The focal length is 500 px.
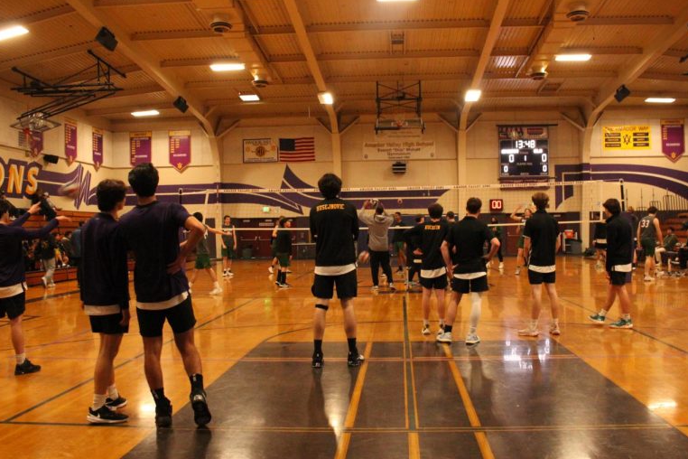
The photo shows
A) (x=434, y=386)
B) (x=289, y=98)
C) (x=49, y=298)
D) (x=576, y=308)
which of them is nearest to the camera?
(x=434, y=386)

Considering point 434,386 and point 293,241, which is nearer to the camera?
point 434,386

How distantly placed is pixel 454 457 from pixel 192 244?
2052 millimetres

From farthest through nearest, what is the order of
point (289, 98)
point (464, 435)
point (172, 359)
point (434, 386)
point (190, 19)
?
1. point (289, 98)
2. point (190, 19)
3. point (172, 359)
4. point (434, 386)
5. point (464, 435)

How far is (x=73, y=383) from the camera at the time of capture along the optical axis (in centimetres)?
465

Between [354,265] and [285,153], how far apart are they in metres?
19.0

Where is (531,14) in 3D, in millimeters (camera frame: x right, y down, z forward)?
(5196, -5937, 13811)

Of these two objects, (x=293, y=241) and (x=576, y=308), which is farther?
(x=293, y=241)

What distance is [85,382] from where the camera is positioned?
467 centimetres

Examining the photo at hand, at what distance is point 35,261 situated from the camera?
576 inches

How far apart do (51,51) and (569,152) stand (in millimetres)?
20393

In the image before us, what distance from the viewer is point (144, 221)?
335 cm

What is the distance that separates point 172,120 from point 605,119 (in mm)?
19755

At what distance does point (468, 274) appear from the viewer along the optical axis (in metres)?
5.73

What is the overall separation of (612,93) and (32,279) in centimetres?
2039

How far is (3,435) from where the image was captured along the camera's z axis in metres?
3.40

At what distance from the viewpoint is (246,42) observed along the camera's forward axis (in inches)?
552

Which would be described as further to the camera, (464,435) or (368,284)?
(368,284)

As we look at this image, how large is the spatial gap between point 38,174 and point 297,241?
34.0 feet

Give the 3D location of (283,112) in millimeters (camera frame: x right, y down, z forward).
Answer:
(-2665, -5208, 22420)

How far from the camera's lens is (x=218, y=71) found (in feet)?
59.0

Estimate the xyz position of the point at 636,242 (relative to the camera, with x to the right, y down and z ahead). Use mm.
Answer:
(10107, 453, 16960)

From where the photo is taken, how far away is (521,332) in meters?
6.29
